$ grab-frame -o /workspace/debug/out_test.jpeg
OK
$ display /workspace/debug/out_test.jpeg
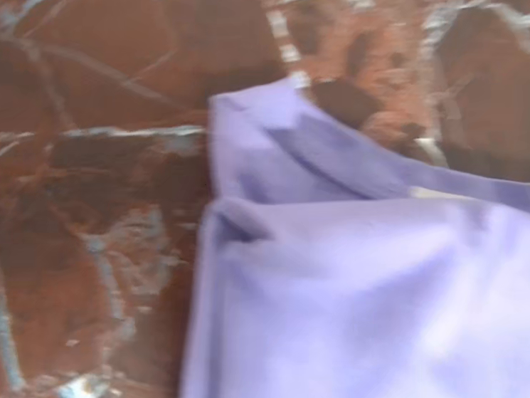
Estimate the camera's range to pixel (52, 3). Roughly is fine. 15 centimeters
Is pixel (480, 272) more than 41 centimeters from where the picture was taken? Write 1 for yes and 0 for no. 0
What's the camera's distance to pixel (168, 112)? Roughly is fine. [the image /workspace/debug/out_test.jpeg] 16 centimeters
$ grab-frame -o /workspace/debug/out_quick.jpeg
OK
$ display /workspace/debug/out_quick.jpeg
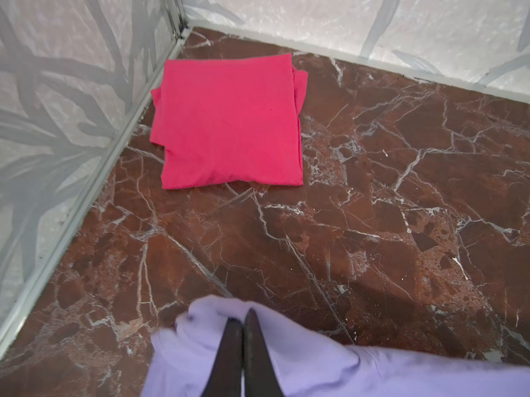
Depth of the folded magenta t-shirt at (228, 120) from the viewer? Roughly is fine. 33 centimeters
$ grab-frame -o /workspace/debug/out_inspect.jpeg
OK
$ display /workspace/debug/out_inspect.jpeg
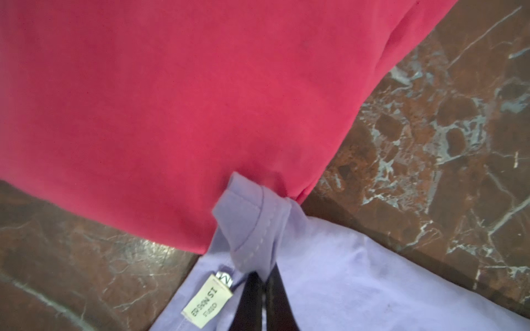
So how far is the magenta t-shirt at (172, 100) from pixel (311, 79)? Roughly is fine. 6 centimeters
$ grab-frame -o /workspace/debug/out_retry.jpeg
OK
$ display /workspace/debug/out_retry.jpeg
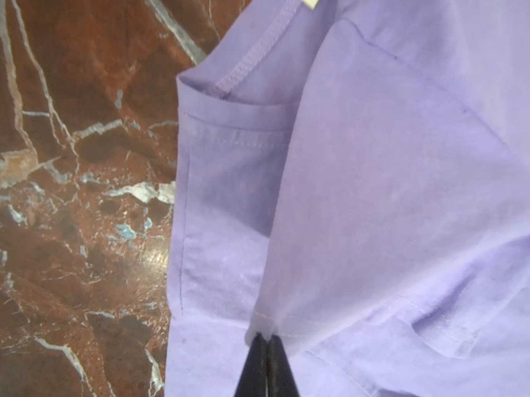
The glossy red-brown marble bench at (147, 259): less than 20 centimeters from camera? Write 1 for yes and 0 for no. 1
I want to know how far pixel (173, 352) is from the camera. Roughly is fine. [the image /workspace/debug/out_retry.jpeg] 16 centimeters
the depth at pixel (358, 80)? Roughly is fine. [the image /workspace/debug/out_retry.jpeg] 13 centimeters
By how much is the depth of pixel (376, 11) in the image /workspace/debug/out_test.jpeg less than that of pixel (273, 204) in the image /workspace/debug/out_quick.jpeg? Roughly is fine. 14 centimeters
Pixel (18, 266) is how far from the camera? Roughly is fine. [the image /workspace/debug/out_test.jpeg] 14 centimeters
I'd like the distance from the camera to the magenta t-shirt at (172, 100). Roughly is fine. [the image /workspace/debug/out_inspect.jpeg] 8 centimeters
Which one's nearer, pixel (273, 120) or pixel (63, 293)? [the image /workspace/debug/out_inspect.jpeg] pixel (273, 120)
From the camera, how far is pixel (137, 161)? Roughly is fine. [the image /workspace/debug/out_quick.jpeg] 33 centimeters
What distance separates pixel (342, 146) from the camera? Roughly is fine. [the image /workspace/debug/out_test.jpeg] 18 centimeters
